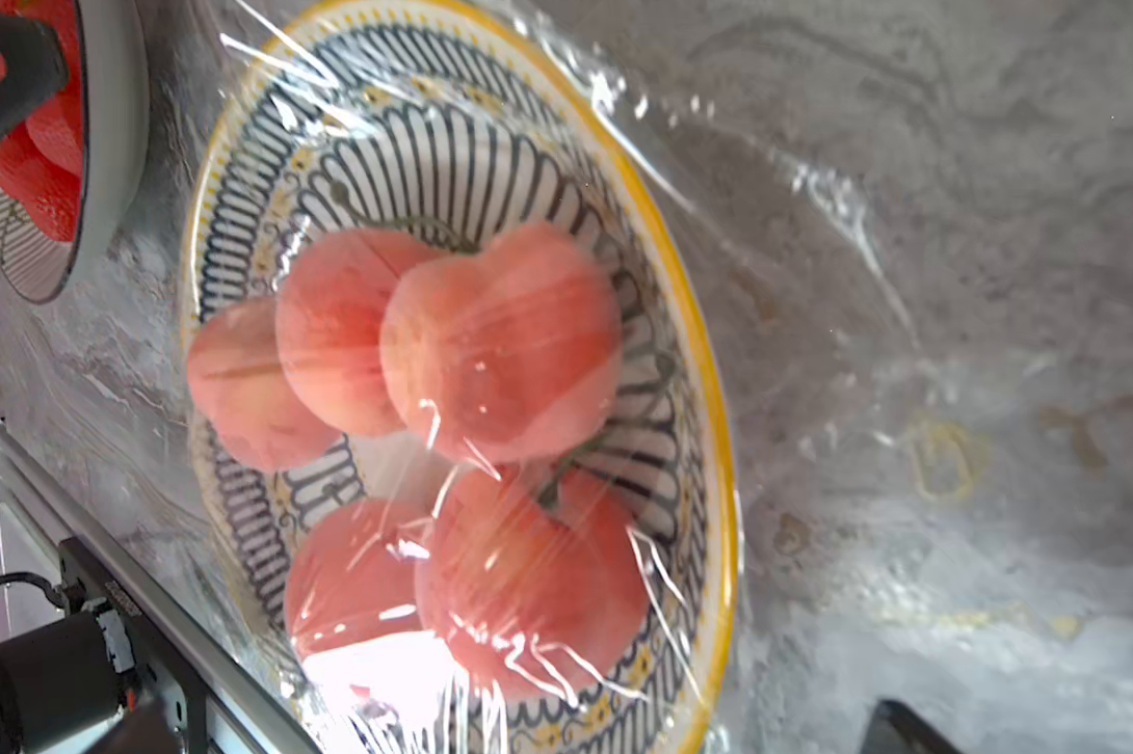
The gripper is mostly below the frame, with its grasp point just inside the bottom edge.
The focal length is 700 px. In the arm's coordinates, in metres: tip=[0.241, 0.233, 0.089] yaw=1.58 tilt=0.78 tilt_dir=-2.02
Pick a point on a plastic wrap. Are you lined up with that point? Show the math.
Plastic wrap: at (1064, 172)
Going straight down, the gripper lands at: (686, 604)
Gap right in the image ≈ 0.047 m
Gap up in the image ≈ 0.074 m
Image right, in the arm's axes = (cos(yaw), sin(yaw)) = (cos(1.58), sin(1.58)) = (-0.009, 1.000)
Image up, in the arm's axes = (-sin(yaw), cos(yaw)) = (-1.000, -0.009)
Move = gap right * image right + gap up * image up = 0.047 * (-0.009, 1.000) + 0.074 * (-1.000, -0.009) = (-0.074, 0.046) m
Target = tip + move = (0.241, 0.233) + (-0.074, 0.046) = (0.167, 0.279) m
Distance to move = sqrt((-0.074)^2 + 0.046^2) = 0.087 m
Lined up (within 0.02 m)? 0.087 >= 0.02, so no
